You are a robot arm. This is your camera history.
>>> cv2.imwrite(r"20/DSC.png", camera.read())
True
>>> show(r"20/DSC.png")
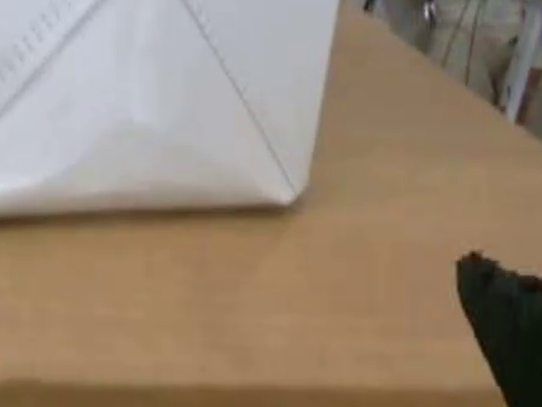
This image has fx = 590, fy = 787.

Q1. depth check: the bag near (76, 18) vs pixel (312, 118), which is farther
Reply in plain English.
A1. Pixel (312, 118) sits farther back.

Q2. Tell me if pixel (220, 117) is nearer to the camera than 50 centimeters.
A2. yes

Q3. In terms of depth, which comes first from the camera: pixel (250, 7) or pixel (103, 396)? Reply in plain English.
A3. Pixel (103, 396), I think.

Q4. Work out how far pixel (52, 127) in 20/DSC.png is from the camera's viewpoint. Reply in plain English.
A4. Its depth is about 24.0 centimeters.

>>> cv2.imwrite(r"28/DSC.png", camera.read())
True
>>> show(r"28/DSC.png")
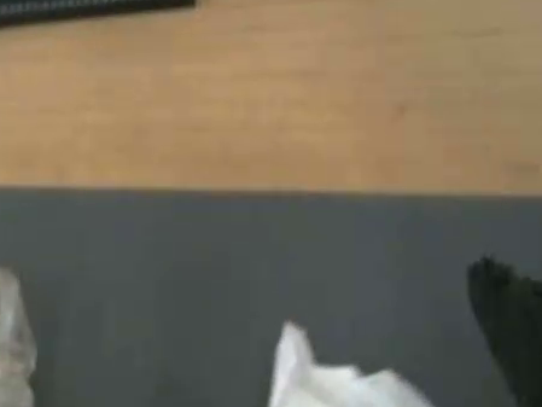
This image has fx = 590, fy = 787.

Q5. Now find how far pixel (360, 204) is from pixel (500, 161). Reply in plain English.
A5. That's roughly 7.4 centimeters.

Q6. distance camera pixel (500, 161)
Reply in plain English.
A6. Around 28.6 centimeters.

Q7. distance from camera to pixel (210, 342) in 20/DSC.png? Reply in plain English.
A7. Depth: 22.0 centimeters.

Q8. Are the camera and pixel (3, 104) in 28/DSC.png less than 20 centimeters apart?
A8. no

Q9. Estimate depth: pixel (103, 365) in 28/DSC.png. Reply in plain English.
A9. It's roughly 20.1 centimeters from the lens.

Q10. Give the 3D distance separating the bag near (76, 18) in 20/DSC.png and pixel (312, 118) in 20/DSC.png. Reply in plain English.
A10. I get 12.1 centimeters.

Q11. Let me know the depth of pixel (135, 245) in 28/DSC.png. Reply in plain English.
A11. Its depth is about 23.6 centimeters.

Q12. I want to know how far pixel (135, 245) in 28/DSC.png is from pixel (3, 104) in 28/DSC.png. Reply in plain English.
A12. Best guess: 11.9 centimeters.

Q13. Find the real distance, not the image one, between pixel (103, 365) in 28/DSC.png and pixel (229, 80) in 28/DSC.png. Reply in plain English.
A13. Around 15.4 centimeters.

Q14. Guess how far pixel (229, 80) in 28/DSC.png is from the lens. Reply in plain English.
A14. About 31.8 centimeters.

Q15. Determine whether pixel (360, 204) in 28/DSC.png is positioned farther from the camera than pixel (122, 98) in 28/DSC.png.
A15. no

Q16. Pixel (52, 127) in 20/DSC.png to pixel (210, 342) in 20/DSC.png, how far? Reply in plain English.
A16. Approximately 9.6 centimeters.

